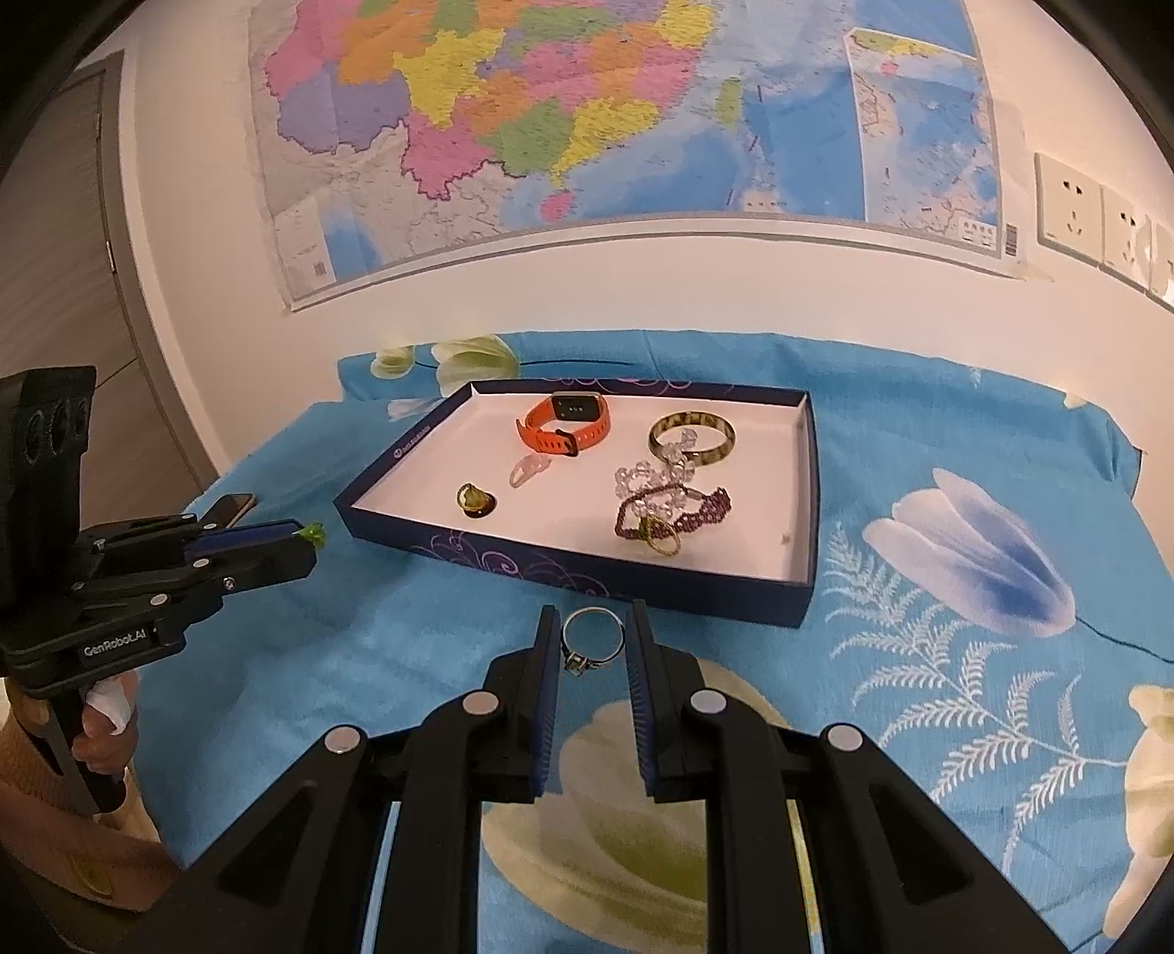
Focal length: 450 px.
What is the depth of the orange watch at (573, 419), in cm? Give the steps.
Actual span: about 7.1 cm
Edges: (527, 446), (605, 401)
Span in the image = sqrt((605 - 527)^2 + (446 - 401)^2) = 90 px
Distance = focal length * actual span / span in the image = 450 * 7.1 / 90 = 35.5 cm
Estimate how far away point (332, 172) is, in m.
0.391
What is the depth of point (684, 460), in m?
0.293
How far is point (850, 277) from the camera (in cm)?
29.9
